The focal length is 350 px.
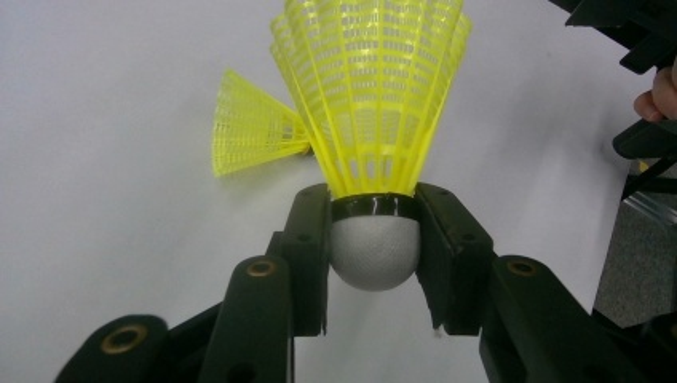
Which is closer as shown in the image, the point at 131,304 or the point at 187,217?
the point at 131,304

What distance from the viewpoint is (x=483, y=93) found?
0.311 meters

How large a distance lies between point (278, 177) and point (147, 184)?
0.269 ft

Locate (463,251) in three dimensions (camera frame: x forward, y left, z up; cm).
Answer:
(7.2, -2.6, -1.2)

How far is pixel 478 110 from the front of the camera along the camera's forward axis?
0.987 feet

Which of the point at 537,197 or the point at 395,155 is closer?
the point at 395,155

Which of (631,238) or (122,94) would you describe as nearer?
(122,94)

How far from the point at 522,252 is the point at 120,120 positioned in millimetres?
298

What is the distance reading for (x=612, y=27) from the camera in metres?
0.238

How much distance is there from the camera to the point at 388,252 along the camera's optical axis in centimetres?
8.9

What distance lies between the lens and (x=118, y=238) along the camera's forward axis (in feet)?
0.661

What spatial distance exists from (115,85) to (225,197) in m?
0.114

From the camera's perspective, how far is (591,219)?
11.02 inches

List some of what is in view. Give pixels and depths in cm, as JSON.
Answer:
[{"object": "yellow shuttlecock", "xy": [371, 96], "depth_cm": 9.3}]

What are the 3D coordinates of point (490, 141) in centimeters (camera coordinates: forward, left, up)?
(29.0, -12.8, 4.2)

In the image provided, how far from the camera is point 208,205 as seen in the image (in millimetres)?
220

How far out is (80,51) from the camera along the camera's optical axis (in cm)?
24.4

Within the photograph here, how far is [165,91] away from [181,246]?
11.5 centimetres
